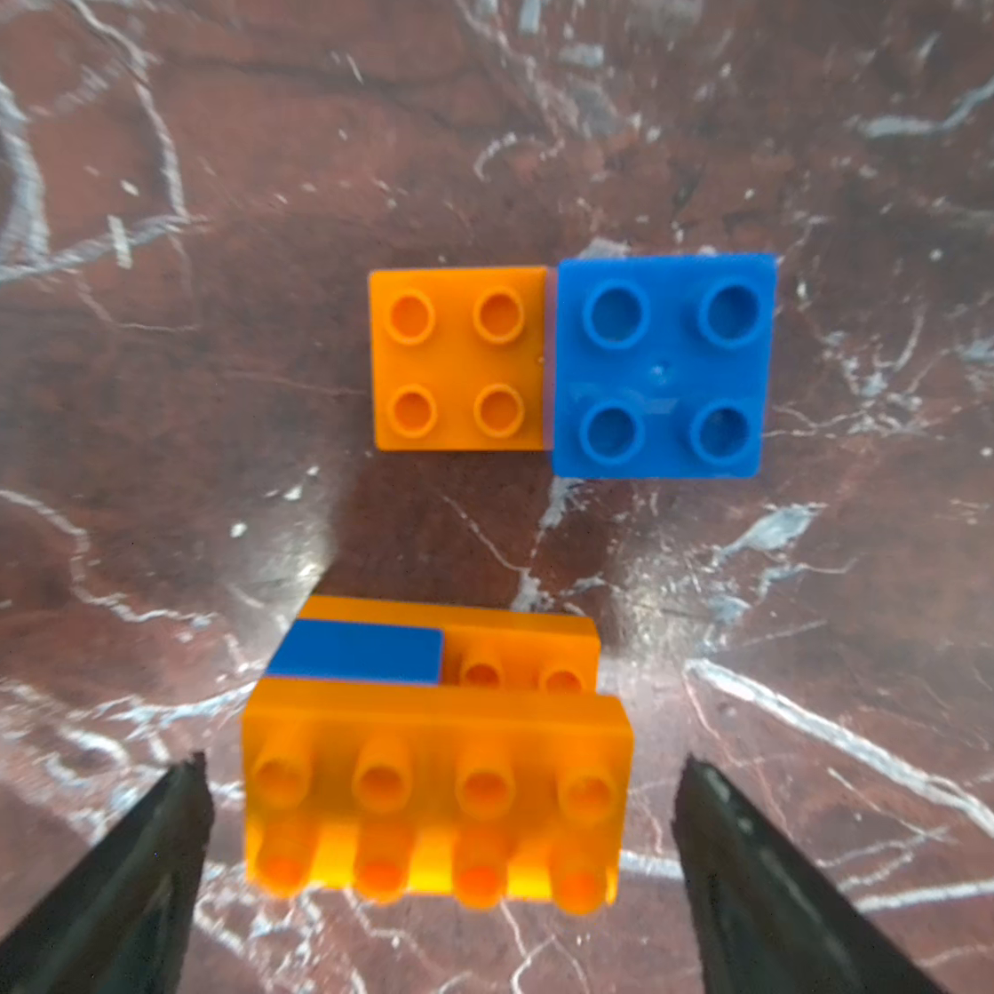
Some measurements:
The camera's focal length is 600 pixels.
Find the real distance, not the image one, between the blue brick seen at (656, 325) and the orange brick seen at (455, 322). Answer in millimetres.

36mm

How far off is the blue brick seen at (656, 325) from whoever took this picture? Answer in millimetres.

89mm

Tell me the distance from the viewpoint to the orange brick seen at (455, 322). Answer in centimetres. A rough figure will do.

11cm

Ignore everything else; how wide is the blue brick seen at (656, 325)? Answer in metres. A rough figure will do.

0.03m

